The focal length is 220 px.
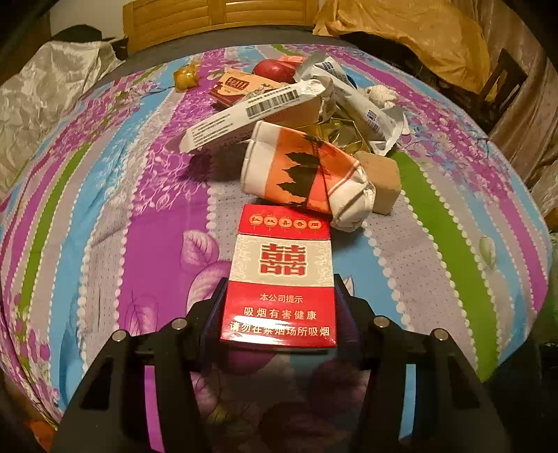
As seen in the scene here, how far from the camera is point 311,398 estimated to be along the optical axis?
8.7 cm

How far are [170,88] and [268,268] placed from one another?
452mm

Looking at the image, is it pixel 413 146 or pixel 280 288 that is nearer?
pixel 280 288

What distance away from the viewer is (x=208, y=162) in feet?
0.613

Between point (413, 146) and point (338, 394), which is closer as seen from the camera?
point (338, 394)

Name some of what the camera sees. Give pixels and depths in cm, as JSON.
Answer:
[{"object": "red apple", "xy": [276, 68], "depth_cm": 24.2}, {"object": "striped floral bedspread", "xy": [104, 216], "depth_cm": 15.1}, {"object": "brown box", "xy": [378, 181], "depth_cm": 14.5}, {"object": "yellow wrapper", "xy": [186, 77], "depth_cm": 30.3}, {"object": "white barcode carton", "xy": [251, 115], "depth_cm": 12.8}, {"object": "silver wrapper", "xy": [359, 104], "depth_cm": 17.7}]

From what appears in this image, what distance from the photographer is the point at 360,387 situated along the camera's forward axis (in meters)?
0.089

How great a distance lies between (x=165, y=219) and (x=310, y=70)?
196 millimetres

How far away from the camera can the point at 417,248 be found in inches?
5.65

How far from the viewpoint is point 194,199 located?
16.3 centimetres

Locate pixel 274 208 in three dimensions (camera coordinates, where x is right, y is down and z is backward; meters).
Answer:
(-0.003, -0.014, -0.133)

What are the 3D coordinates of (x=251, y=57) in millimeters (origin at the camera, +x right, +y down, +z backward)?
(-83, -500, -463)

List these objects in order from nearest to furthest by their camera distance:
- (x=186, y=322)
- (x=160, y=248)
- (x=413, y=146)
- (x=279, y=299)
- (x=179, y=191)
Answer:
(x=186, y=322), (x=279, y=299), (x=160, y=248), (x=179, y=191), (x=413, y=146)

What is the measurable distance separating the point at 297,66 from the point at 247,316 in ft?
1.500

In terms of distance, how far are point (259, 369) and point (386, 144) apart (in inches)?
8.97

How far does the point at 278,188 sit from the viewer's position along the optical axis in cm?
13.0

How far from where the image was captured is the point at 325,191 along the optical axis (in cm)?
11.8

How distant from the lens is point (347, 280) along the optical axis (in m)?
0.129
